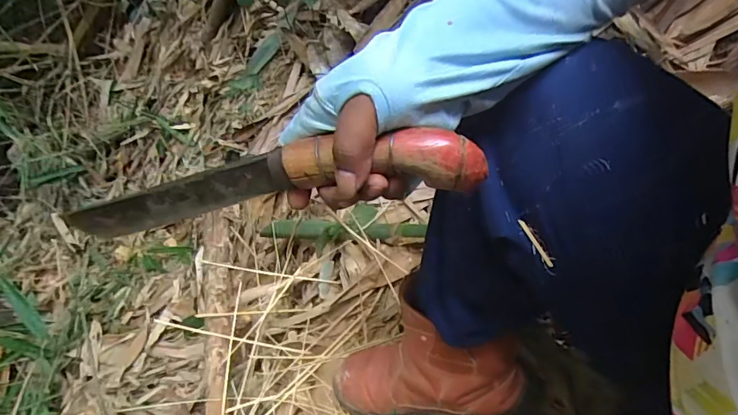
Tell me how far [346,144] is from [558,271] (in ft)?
0.69

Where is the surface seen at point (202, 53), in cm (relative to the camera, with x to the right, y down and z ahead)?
(-67.5, -62.2, 187.0)

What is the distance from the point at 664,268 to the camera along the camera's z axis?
1.104ft

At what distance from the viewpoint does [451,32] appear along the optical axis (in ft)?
0.95

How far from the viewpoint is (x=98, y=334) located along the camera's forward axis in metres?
1.21

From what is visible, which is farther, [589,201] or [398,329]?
[398,329]

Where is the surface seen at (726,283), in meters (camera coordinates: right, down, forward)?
(0.175, 0.037, 0.226)

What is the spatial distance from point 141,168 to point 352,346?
1.44m

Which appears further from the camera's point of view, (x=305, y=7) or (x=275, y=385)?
(x=305, y=7)

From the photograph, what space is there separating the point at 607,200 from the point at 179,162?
1490 millimetres

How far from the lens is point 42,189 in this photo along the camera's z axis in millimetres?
2047

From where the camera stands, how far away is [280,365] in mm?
774

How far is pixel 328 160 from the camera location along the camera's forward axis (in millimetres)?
302

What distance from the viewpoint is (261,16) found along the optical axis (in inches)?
57.89

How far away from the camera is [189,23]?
1977 millimetres

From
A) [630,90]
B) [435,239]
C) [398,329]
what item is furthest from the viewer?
[398,329]

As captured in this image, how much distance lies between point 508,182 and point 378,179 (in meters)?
0.13

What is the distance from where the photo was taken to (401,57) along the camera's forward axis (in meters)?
0.28

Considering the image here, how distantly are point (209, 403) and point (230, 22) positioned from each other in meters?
1.38

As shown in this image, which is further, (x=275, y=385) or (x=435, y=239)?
(x=275, y=385)

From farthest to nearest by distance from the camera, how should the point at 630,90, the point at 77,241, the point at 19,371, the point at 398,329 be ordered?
the point at 77,241, the point at 19,371, the point at 398,329, the point at 630,90

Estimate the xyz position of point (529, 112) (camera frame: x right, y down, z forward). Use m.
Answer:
(0.122, -0.072, 0.352)

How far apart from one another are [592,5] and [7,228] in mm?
2594
